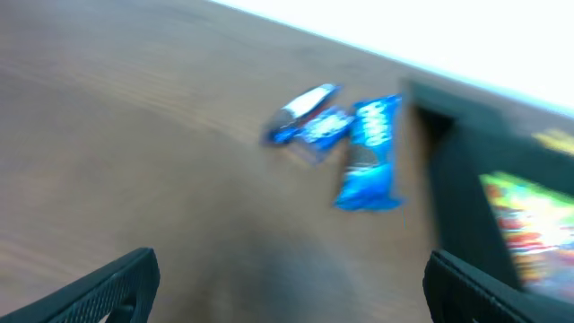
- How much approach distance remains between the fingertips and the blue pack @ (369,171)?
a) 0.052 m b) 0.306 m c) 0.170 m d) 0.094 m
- c) 0.170 m
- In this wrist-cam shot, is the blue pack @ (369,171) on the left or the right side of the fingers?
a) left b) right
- b) right
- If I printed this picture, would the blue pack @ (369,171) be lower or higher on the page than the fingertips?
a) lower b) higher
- b) higher
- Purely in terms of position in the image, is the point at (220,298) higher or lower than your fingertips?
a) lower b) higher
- a) lower
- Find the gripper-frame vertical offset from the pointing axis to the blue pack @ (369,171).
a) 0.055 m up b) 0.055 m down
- b) 0.055 m down
